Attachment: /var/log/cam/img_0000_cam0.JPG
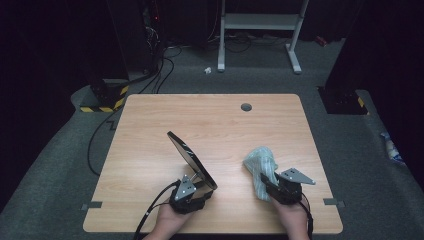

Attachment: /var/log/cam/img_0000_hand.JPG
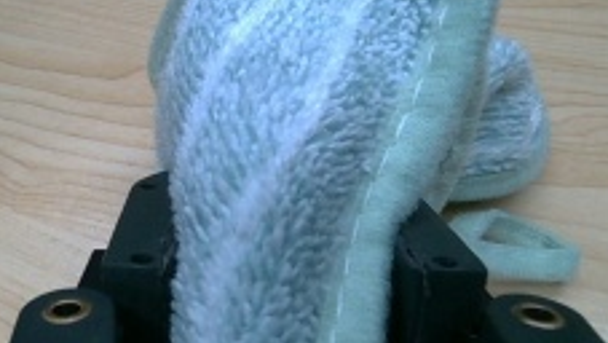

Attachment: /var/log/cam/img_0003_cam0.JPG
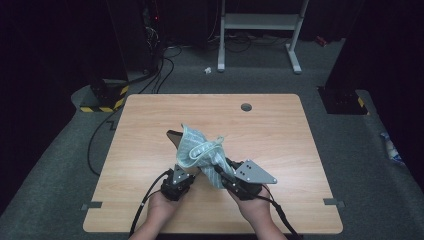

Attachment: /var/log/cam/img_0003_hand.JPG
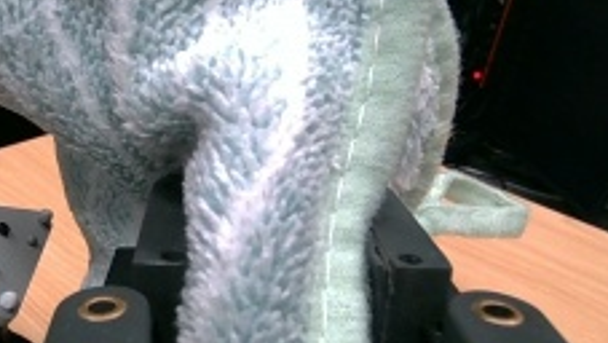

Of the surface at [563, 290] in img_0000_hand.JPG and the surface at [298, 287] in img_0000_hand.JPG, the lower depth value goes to the surface at [298, 287] in img_0000_hand.JPG.
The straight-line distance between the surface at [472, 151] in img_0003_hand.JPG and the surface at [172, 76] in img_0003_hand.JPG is eighty inches.
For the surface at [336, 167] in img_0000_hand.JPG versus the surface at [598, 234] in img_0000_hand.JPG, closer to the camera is the surface at [336, 167] in img_0000_hand.JPG.
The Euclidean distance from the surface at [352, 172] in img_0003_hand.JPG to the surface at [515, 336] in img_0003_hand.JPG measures one inch.
